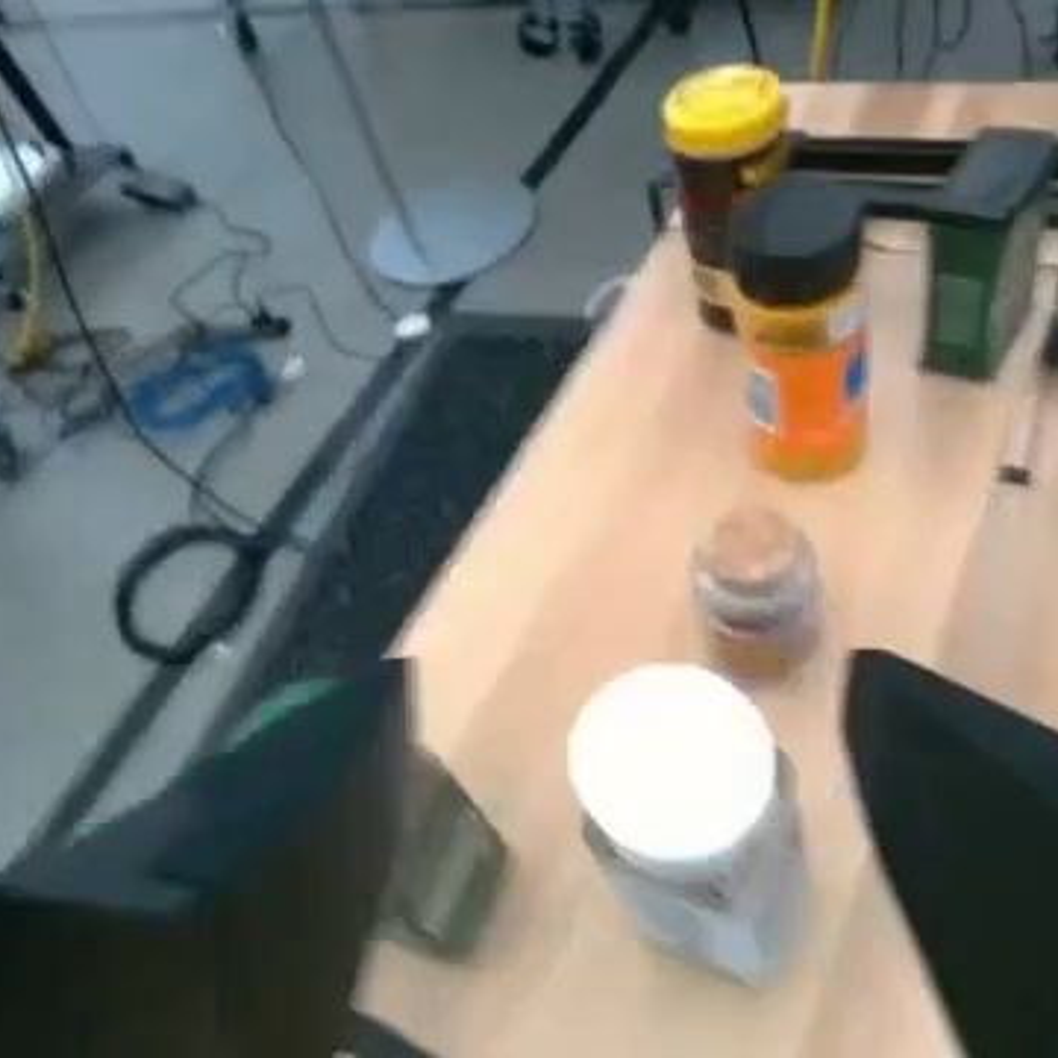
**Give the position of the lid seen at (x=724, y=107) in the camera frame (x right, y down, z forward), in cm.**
7.0, -17.4, 38.3

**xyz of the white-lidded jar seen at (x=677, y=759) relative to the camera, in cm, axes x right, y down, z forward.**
2.9, 5.0, 21.7

